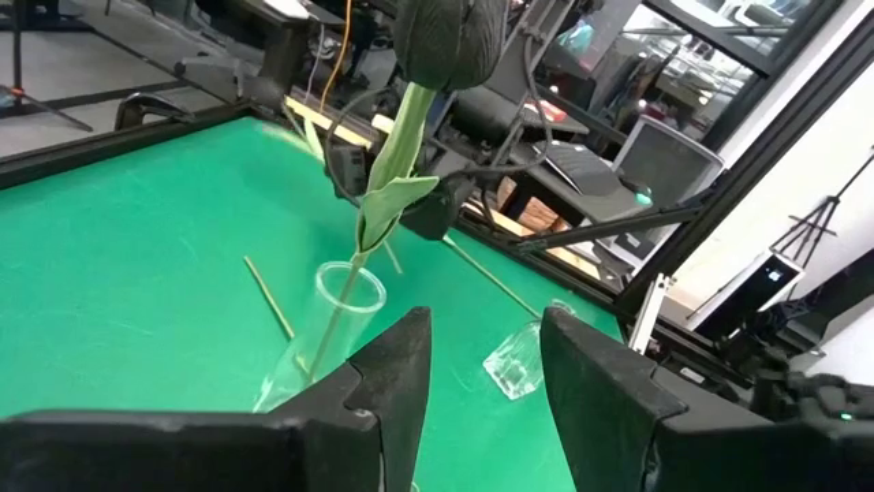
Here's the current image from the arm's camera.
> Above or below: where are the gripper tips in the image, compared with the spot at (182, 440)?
above
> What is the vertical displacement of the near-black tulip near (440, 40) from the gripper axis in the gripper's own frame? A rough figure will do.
7 centimetres up
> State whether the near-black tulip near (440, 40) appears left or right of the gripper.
left
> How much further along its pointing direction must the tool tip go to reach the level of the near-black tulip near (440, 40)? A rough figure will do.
approximately 5 centimetres
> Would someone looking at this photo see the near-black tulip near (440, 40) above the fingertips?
yes
